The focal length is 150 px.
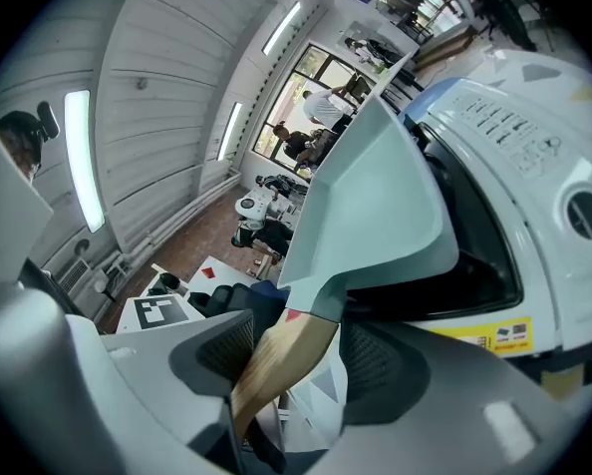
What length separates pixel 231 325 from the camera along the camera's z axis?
2.59 inches

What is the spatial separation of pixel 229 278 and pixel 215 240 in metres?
1.371

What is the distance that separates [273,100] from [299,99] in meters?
0.676

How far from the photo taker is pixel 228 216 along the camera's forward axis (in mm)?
3543

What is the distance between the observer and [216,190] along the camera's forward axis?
3.423 metres

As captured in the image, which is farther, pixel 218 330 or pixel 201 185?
pixel 201 185

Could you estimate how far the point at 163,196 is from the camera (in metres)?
2.157

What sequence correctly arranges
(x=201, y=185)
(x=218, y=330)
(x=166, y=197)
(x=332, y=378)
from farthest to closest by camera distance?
1. (x=201, y=185)
2. (x=166, y=197)
3. (x=332, y=378)
4. (x=218, y=330)

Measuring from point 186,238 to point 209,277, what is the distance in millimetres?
1391

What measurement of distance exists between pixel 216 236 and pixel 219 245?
267 millimetres

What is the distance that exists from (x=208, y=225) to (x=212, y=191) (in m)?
0.841

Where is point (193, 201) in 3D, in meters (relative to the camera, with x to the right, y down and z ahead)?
(-2.080, -0.747, 2.721)

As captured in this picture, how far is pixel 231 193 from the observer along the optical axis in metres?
4.217

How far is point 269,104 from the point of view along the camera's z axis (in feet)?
10.578

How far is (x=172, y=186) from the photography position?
2.279 metres

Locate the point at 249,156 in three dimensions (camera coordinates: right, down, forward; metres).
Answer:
(-1.364, -2.388, 4.061)

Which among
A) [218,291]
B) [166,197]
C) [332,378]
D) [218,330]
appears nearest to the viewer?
[218,330]

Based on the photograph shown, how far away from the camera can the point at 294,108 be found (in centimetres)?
325.1

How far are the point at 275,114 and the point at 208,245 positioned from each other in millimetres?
3697

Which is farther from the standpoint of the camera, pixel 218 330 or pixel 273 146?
pixel 273 146

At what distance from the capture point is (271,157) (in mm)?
4206

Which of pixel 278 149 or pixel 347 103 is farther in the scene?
pixel 278 149

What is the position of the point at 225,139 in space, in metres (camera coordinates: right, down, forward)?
(-1.344, -1.877, 2.464)
